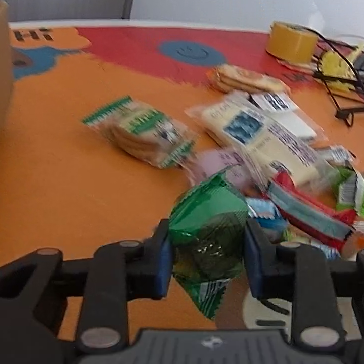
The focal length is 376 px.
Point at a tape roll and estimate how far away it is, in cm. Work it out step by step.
Location: (291, 39)
Endpoints: (268, 37), (314, 51)
Size in the image = √((314 − 268)² + (51 − 37)²) = 48 px
True size ≈ 7.7 cm
Distance = focal length × true size / size in the image = 376 × 7.7 / 48 = 60.3 cm
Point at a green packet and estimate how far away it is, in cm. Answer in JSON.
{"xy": [211, 235], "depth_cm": 13.0}
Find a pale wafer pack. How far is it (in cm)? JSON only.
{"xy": [261, 135], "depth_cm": 30.4}
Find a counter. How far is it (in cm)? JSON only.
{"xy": [55, 175], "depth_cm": 24.8}
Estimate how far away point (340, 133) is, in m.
0.42
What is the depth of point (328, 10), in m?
0.97
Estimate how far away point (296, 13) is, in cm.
106.8
